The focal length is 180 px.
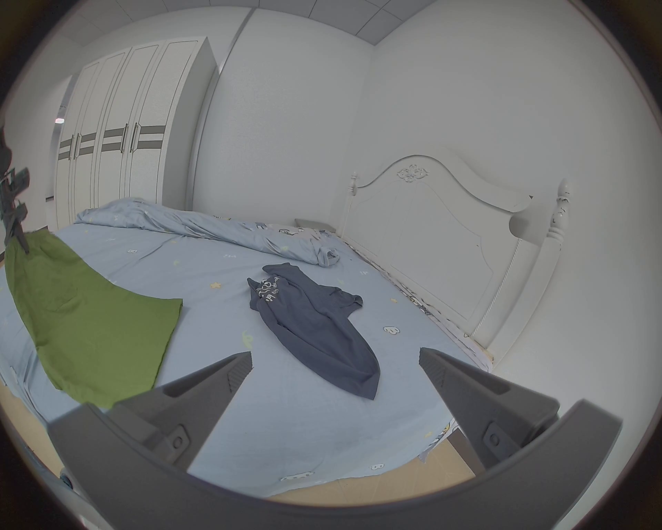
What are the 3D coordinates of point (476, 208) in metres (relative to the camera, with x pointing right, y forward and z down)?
(0.532, 0.526, -0.208)

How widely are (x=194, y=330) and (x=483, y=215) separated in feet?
2.951

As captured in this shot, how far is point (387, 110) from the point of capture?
1.089m

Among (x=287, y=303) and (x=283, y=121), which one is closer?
(x=287, y=303)

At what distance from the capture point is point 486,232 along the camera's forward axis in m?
0.493

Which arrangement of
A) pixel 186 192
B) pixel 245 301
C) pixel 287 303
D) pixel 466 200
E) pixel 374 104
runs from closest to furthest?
pixel 287 303
pixel 245 301
pixel 466 200
pixel 374 104
pixel 186 192

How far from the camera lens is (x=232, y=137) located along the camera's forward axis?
55.28 inches

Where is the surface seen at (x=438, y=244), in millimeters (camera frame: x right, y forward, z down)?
(451, 683, -90)

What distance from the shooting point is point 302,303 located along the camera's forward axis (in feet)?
1.443

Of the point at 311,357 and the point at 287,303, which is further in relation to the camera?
the point at 287,303

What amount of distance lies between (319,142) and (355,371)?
2.065 meters

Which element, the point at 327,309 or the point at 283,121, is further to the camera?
the point at 283,121

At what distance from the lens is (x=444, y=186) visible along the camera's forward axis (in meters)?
0.653

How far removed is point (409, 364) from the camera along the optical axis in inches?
14.37

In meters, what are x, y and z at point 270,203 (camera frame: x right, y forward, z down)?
(-0.644, 1.800, -0.661)

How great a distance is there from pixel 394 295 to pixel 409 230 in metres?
0.347

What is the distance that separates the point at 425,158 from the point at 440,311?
718 millimetres

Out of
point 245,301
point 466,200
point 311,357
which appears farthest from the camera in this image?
point 466,200

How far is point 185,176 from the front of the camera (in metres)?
1.320

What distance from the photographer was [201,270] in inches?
20.11

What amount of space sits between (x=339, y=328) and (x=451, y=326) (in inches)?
16.82

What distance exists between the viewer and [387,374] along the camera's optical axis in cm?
32.9

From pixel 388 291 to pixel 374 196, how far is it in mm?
706
